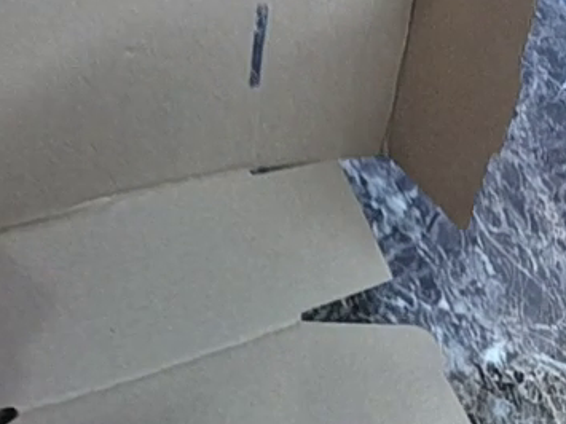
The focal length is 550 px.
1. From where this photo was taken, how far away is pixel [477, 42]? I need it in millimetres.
179
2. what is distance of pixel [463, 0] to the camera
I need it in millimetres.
179
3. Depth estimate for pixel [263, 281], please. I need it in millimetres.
201
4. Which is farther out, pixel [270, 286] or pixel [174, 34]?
pixel [270, 286]
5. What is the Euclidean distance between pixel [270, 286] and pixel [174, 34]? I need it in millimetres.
96
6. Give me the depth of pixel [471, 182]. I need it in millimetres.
196
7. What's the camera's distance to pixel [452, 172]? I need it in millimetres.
204
